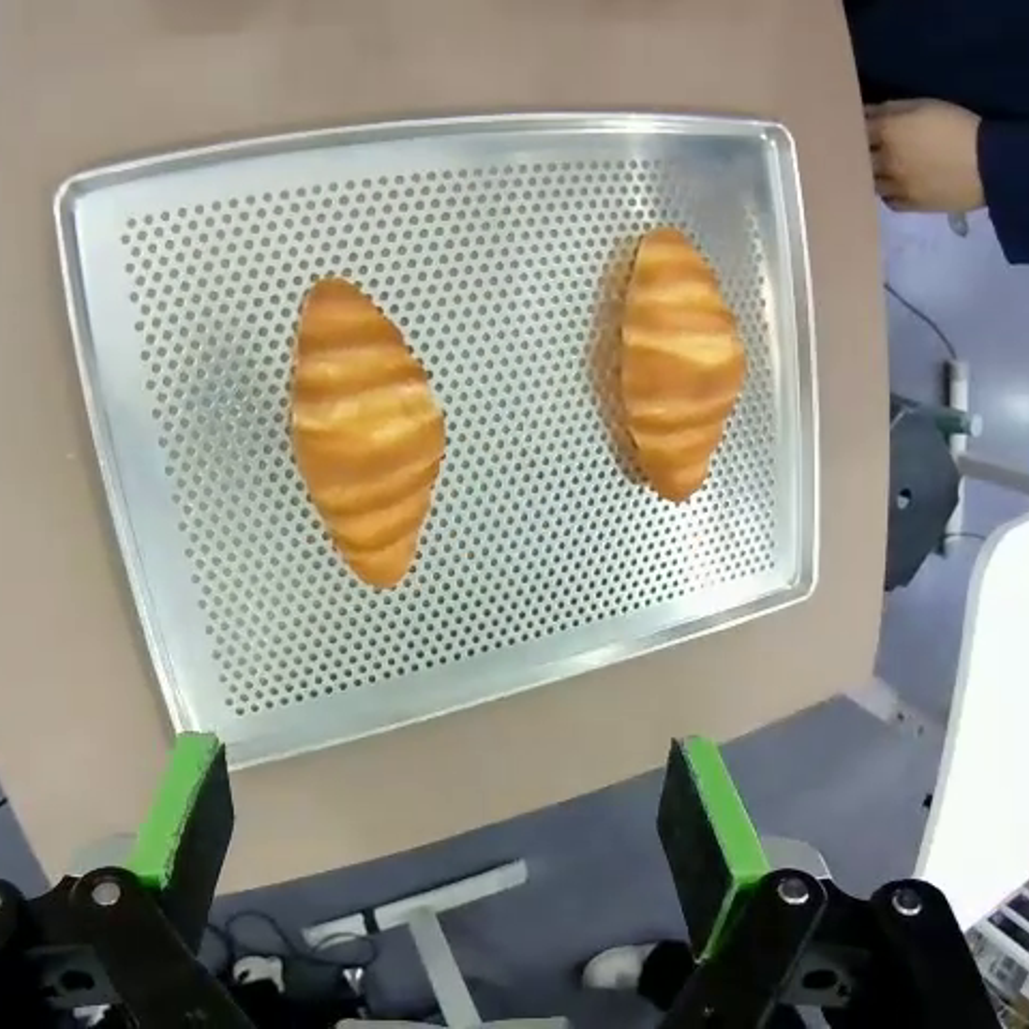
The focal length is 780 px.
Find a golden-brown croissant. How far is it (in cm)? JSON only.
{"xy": [365, 412], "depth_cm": 33.3}
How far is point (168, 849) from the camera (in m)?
0.098
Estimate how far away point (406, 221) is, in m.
0.360
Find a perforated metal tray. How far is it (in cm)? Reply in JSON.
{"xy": [487, 230], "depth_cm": 37.3}
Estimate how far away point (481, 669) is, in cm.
43.2
